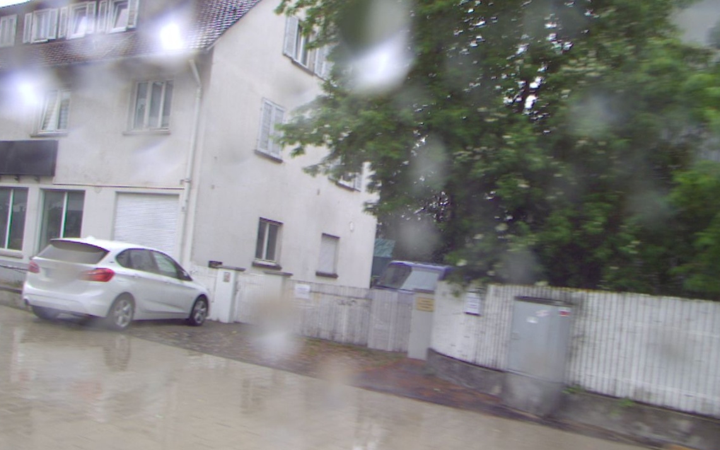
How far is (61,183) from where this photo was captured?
726 inches

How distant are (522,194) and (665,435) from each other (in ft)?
10.9

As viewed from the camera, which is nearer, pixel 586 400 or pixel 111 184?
pixel 586 400

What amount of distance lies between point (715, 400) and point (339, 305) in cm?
800

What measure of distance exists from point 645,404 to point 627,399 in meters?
0.21

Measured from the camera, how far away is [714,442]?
6.36 metres

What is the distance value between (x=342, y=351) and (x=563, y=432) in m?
5.86

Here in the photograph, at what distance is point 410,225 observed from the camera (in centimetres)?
3005

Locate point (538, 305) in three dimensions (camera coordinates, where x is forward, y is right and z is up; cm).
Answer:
(783, 226, -99)

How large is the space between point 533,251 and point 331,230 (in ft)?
40.9

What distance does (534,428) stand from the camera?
7.18 m

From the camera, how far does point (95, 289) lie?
10.5 meters

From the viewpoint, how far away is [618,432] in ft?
23.1

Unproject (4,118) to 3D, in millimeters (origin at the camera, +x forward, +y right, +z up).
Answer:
(20269, -11330, 3228)

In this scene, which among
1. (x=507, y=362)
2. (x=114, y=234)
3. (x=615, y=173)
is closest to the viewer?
(x=615, y=173)

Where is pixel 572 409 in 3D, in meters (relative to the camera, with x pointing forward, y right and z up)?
(7.52, 2.63, -2.19)

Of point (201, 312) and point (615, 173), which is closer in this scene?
point (615, 173)

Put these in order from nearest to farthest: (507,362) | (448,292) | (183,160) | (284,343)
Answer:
(507,362)
(448,292)
(284,343)
(183,160)

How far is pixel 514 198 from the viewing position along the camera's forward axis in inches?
346

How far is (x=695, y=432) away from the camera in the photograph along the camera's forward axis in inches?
256

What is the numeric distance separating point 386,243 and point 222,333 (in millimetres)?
23272

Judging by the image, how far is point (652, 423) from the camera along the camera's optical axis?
680 centimetres

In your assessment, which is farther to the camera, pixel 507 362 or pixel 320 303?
pixel 320 303
